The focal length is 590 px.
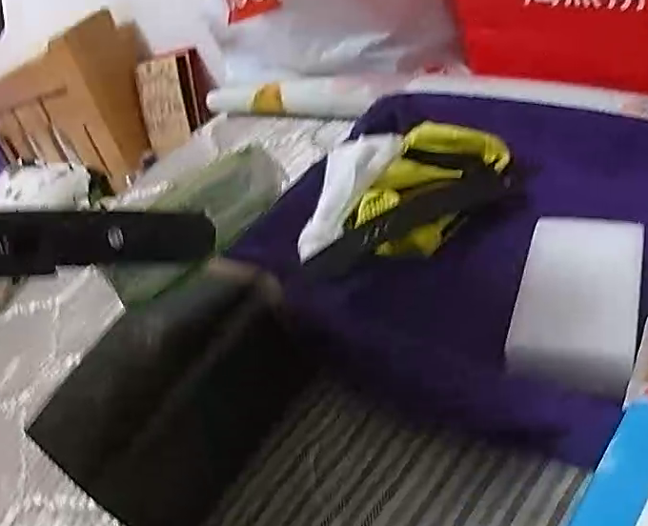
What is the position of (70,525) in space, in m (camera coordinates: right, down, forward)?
(-0.145, 0.127, 0.274)

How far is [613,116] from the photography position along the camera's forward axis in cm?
31.4

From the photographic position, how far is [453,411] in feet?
0.729

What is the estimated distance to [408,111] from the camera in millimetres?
400

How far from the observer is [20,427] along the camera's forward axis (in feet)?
1.174

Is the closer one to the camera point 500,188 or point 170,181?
point 500,188

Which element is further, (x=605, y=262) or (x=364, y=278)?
(x=364, y=278)

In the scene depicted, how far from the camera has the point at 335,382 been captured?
0.894 ft

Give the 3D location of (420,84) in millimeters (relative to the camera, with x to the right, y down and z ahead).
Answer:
(64, -134, 421)

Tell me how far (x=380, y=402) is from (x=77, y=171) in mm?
1240

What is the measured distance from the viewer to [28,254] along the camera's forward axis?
6.05 inches

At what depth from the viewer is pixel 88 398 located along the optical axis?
23.7 cm

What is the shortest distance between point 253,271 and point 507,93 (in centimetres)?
21.7

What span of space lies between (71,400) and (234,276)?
0.302ft

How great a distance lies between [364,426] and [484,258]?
0.357 feet

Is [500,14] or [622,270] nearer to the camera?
[622,270]

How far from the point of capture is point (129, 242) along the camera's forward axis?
19.0 cm

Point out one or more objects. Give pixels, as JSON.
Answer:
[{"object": "purple towel", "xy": [442, 333]}]
